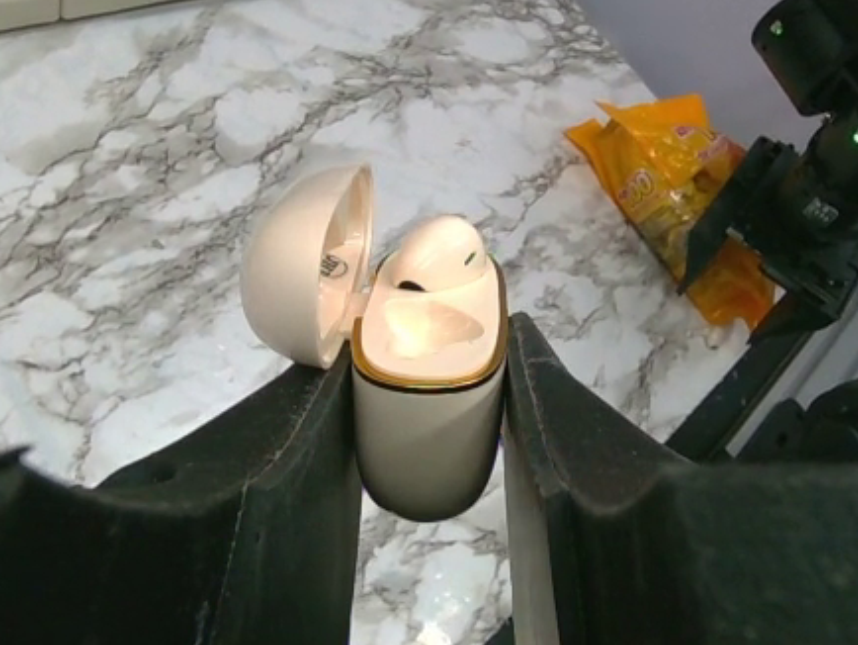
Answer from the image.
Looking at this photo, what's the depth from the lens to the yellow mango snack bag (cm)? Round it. 59 centimeters
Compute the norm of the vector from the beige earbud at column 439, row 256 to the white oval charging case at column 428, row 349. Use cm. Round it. 2 centimeters
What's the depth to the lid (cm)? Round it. 11 centimeters
